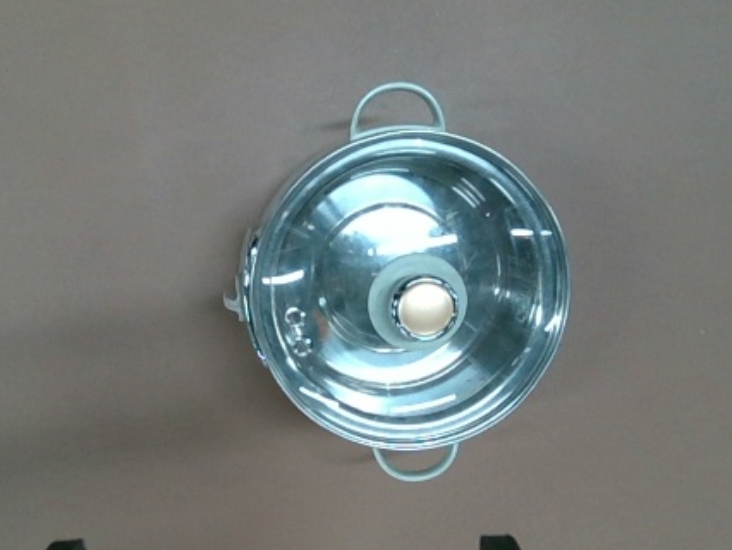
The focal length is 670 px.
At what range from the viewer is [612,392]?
26.16 inches

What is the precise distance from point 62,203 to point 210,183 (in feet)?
0.45

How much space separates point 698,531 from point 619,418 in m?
0.16

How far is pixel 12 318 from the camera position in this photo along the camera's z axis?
599 millimetres

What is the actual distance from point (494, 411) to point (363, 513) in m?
0.21

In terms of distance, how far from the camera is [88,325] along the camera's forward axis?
0.61 meters

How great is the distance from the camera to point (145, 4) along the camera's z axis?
578mm

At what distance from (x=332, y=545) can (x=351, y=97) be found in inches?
17.13

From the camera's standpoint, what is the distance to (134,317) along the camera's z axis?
611 millimetres

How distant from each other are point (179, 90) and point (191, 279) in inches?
6.68

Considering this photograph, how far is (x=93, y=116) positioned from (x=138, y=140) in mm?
44

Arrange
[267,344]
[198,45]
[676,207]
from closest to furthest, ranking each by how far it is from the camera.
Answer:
[267,344] → [198,45] → [676,207]

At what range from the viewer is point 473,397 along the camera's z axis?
1.761ft

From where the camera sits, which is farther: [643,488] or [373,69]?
[643,488]

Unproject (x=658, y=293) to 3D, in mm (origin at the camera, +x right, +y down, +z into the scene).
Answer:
(283, 18, 658)

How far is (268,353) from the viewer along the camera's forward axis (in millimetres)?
493

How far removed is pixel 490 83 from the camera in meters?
0.62

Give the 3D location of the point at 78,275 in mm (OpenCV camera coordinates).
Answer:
(-266, 1, 601)

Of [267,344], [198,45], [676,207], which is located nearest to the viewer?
[267,344]

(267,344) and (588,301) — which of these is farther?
(588,301)

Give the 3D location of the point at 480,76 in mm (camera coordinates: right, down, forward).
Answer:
(102, -179, 615)

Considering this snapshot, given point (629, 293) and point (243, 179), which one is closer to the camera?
point (243, 179)

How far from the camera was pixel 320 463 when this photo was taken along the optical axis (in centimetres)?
64.4
